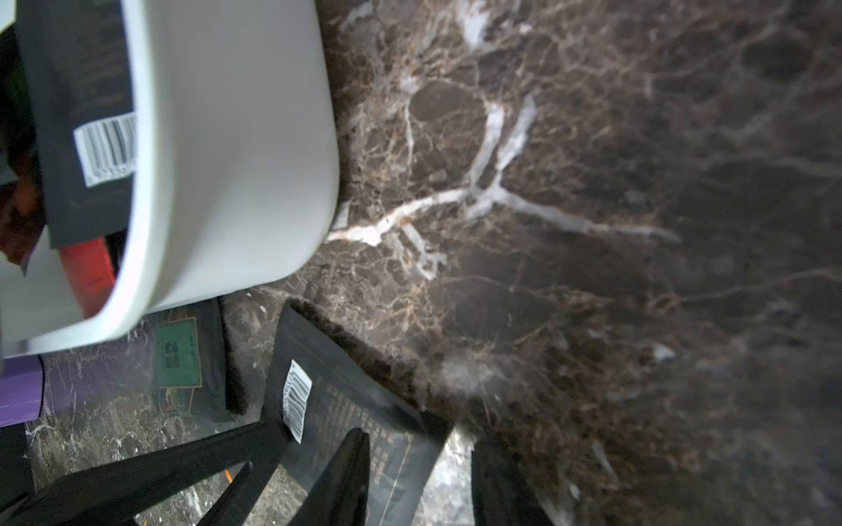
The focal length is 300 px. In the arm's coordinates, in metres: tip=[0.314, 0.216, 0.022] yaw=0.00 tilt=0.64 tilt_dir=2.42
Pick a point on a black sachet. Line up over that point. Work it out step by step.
Black sachet: at (346, 396)
Spot straight below the gripper: (432, 421)
Error right in the picture ≈ -0.035 m
Error up in the picture ≈ 0.003 m
Picture right, in the arm's axes = (cos(yaw), sin(yaw)) = (cos(0.00), sin(0.00)) = (1.000, 0.000)
Picture up, in the arm's axes = (-sin(yaw), cos(yaw)) = (0.000, 1.000)
Move = error right × picture right + error up × picture up = -0.035 × (1.000, 0.000) + 0.003 × (0.000, 1.000) = (-0.035, 0.003) m
New position = tip + move = (0.314, 0.216) + (-0.035, 0.003) = (0.279, 0.219) m
Distance to move = √((-0.035)² + 0.003²) = 0.035 m
Lined up already (within 0.02 m)? 0.035 ≥ 0.02, so no
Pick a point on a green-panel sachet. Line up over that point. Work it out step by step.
Green-panel sachet: at (178, 357)
Spot straight below the gripper: (432, 421)
Error right in the picture ≈ -0.161 m
Error up in the picture ≈ -0.003 m
Picture right, in the arm's axes = (cos(yaw), sin(yaw)) = (cos(0.00), sin(0.00)) = (1.000, 0.000)
Picture up, in the arm's axes = (-sin(yaw), cos(yaw)) = (0.000, 1.000)
Move = error right × picture right + error up × picture up = -0.161 × (1.000, 0.000) + (-0.003) × (0.000, 1.000) = (-0.161, -0.003) m
New position = tip + move = (0.314, 0.216) + (-0.161, -0.003) = (0.153, 0.213) m
Distance to move = √((-0.161)² + (-0.003)²) = 0.161 m
Lined up already (within 0.02 m)? 0.161 ≥ 0.02, so no
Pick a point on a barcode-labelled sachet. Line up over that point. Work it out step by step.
Barcode-labelled sachet: at (86, 114)
Spot straight below the gripper: (432, 421)
Error right in the picture ≈ -0.086 m
Error up in the picture ≈ 0.094 m
Picture right, in the arm's axes = (cos(yaw), sin(yaw)) = (cos(0.00), sin(0.00)) = (1.000, 0.000)
Picture up, in the arm's axes = (-sin(yaw), cos(yaw)) = (0.000, 1.000)
Move = error right × picture right + error up × picture up = -0.086 × (1.000, 0.000) + 0.094 × (0.000, 1.000) = (-0.086, 0.094) m
New position = tip + move = (0.314, 0.216) + (-0.086, 0.094) = (0.228, 0.310) m
Distance to move = √((-0.086)² + 0.094²) = 0.127 m
Lined up already (within 0.02 m)? 0.127 ≥ 0.02, so no
